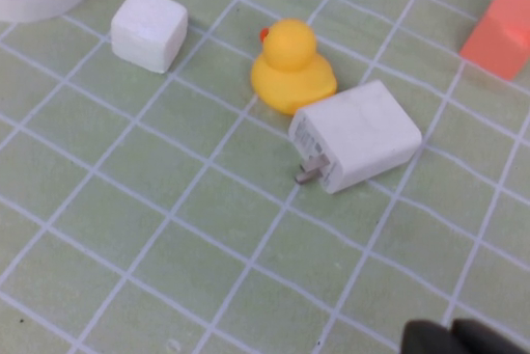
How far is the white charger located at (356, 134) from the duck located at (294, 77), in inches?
The distance is about 2.0in.

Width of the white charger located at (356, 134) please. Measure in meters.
About 0.061m.

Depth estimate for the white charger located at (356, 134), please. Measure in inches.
Somewhere near 13.5in.

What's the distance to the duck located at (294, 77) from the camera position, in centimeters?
Depth: 36.6cm.

